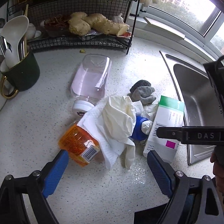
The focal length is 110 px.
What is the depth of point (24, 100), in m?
0.22
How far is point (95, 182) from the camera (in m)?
0.19
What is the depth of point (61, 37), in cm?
23.3
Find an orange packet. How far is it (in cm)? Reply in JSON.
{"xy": [76, 143], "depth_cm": 15.3}
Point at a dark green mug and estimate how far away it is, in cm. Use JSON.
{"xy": [21, 73], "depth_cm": 17.4}
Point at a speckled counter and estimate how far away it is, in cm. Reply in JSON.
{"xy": [33, 125], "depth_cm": 20.6}
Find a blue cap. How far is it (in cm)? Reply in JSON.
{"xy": [138, 129], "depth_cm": 20.4}
